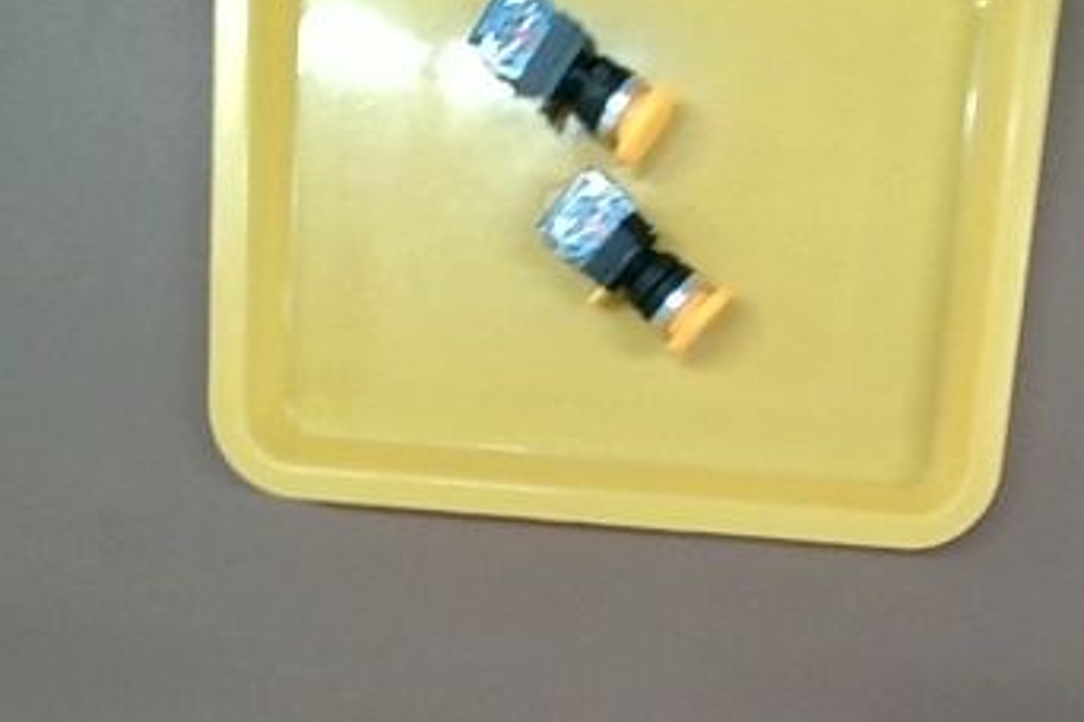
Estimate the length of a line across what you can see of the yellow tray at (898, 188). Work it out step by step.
True size ≈ 33.4 cm
Edge pixels: (213, 154), (1031, 228)
Size in the image = √((1031 − 213)² + (228 − 154)²) = 821 px
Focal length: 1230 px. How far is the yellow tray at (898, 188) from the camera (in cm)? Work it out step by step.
Depth = focal length × true size ÷ size in the image = 1230 × 33.4 ÷ 821 = 50.0 cm
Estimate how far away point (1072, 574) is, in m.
0.55
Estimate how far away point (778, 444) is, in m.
0.54
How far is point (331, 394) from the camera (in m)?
0.53
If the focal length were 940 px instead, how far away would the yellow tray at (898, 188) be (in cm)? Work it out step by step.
Depth = focal length × true size ÷ size in the image = 940 × 33.4 ÷ 821 = 38.2 cm
